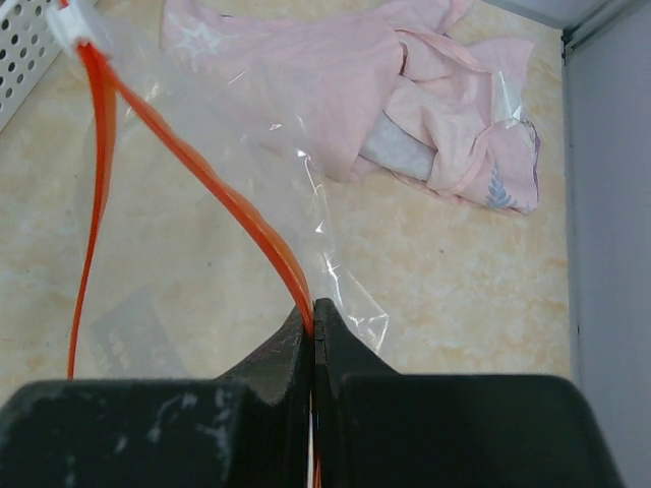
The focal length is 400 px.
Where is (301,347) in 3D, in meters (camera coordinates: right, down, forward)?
(-0.006, 0.024, 0.094)

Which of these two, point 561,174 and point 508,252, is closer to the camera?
point 508,252

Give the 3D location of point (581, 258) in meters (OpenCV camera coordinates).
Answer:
(0.309, 0.014, 0.476)

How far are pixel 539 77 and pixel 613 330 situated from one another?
327mm

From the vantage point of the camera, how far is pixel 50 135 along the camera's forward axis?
0.338m

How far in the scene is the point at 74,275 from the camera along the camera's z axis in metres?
0.323

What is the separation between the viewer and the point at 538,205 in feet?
1.547

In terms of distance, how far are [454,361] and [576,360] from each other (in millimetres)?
158

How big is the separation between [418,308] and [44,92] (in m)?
0.396

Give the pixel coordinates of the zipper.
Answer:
(247,222)

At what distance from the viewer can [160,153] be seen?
0.360 m

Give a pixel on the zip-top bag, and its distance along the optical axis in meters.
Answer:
(341,269), 0.387 meters

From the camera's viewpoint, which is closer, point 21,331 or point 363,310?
point 21,331

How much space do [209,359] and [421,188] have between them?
0.891ft

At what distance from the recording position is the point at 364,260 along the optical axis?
1.300 feet

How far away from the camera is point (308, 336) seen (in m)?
0.103

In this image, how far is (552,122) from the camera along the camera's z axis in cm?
50.5

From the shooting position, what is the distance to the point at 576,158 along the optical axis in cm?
51.6
